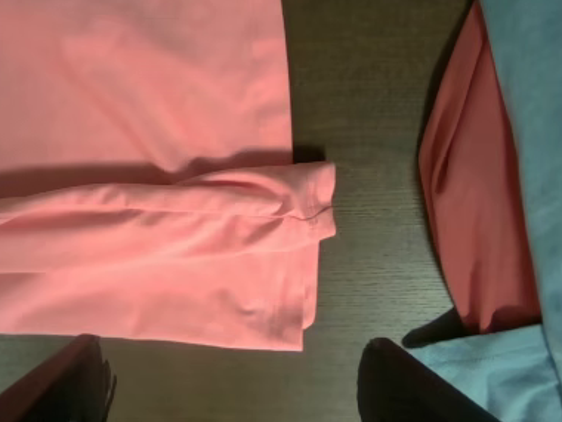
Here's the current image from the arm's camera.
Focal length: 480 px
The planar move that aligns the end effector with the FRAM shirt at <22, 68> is 12.3 centimeters to the left and 1.7 centimeters up.
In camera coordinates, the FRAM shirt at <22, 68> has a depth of 27.8 centimeters.
